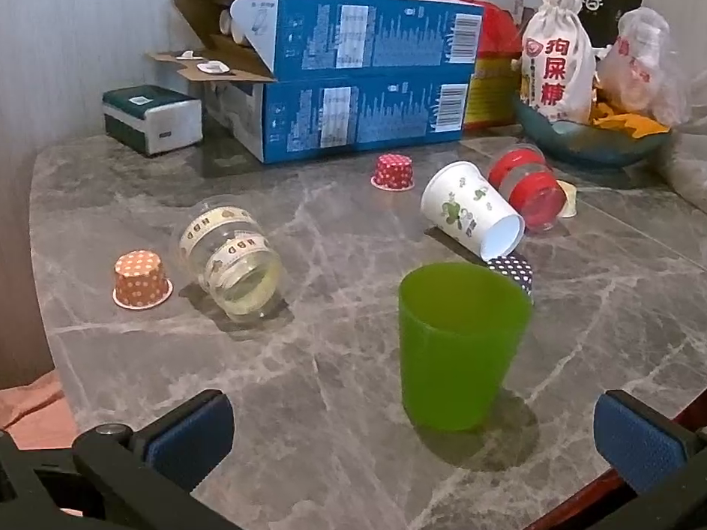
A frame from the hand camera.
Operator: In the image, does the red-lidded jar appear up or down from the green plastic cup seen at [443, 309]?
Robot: Up
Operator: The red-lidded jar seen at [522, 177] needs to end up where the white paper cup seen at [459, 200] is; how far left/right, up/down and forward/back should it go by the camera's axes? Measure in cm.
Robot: Left 7.0 cm, then down 3.2 cm, then back 6.4 cm
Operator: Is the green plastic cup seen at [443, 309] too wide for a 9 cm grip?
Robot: No
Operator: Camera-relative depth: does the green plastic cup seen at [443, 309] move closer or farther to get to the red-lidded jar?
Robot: Farther
